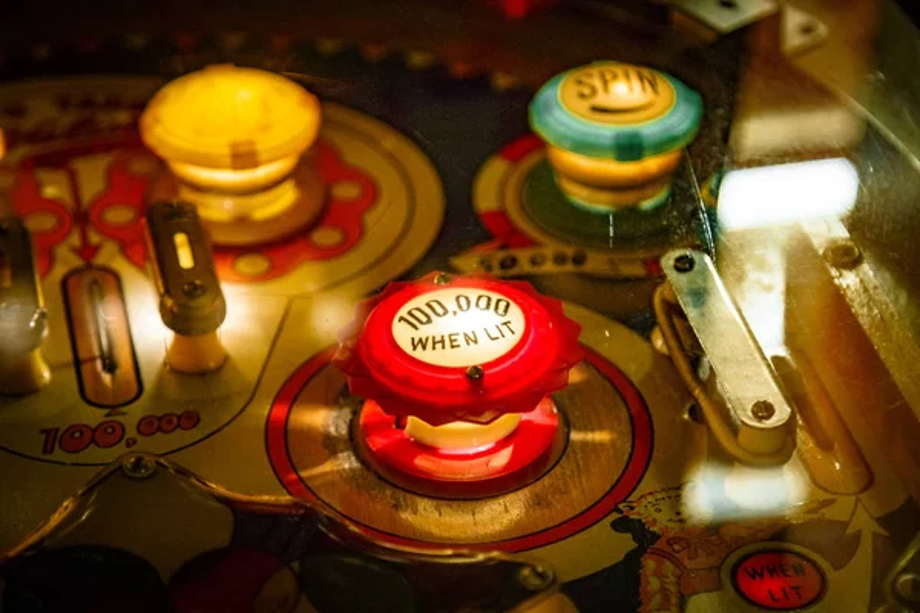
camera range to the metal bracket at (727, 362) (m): 0.715
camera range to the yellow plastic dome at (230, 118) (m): 0.824
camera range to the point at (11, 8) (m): 1.010
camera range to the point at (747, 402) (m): 0.703
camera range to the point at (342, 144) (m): 0.907
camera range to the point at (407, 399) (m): 0.703
